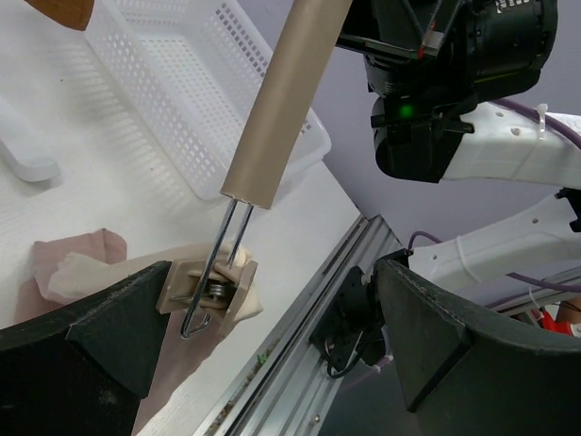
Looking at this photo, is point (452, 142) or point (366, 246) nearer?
point (452, 142)

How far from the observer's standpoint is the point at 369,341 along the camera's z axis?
0.580 m

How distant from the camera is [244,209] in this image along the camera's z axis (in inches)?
21.70

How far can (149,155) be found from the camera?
0.475m

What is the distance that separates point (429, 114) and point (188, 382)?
341 millimetres

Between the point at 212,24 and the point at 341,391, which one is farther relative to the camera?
the point at 212,24

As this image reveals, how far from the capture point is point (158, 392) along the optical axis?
0.349 metres

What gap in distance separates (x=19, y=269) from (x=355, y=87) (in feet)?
2.087

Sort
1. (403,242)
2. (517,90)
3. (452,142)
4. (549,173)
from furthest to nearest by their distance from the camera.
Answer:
(403,242) → (549,173) → (452,142) → (517,90)

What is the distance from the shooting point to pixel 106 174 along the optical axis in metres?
0.420

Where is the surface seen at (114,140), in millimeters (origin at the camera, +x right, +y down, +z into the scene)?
(-214, -94, 448)

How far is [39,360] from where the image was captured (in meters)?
0.068

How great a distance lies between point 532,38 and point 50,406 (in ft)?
1.001

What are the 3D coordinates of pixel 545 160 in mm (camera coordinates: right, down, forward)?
(222, -50, 319)

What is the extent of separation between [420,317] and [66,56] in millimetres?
522

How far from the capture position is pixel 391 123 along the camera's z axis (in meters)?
0.295

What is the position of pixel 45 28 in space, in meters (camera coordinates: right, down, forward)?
(-0.299, -0.231, 0.452)

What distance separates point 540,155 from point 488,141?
0.180ft

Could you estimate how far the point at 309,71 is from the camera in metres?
0.121

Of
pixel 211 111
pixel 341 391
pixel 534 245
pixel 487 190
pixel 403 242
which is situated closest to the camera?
pixel 534 245

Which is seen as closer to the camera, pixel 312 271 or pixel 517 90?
pixel 517 90

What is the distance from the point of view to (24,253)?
32.8 cm

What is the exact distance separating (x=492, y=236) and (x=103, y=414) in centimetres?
45.4
